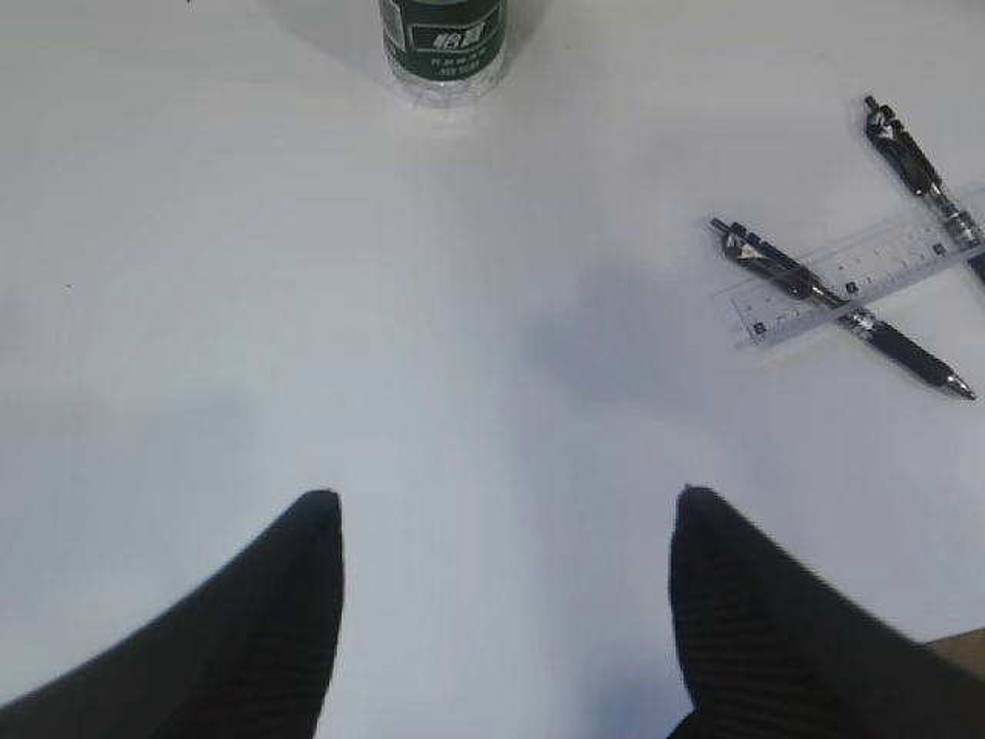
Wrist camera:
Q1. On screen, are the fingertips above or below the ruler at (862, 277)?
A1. Below

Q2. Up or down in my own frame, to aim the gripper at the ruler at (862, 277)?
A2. Down

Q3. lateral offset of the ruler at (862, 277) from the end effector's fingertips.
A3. Right by 0.179 metres

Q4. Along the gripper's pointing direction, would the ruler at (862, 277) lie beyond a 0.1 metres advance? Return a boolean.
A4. True

